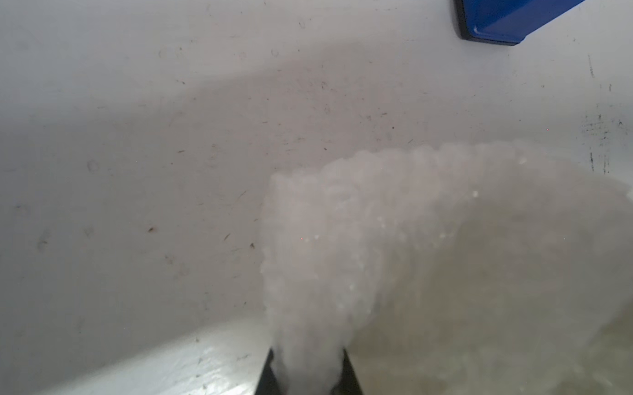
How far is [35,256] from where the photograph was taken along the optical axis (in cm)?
11.1

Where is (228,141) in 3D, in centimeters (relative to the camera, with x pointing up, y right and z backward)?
(2.5, -4.1, -14.1)

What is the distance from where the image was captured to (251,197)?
0.145 meters

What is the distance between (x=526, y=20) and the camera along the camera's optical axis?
0.201 metres

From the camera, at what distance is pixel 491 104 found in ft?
0.741

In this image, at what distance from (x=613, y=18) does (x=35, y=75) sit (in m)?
0.484

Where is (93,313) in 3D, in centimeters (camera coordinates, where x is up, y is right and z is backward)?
(-4.1, -8.6, -11.9)

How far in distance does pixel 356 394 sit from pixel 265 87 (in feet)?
0.412

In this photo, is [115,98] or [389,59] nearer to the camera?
[115,98]

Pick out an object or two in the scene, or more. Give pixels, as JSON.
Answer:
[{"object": "bubble wrap", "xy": [390, 249]}]

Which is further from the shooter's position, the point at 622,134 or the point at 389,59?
the point at 622,134

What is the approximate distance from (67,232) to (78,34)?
74 mm

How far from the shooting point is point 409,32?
0.195m

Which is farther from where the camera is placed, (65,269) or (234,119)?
(234,119)

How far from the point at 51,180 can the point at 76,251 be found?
0.027m

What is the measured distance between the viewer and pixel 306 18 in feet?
0.529

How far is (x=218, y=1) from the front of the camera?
14.0 centimetres

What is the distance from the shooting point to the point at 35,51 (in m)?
0.110
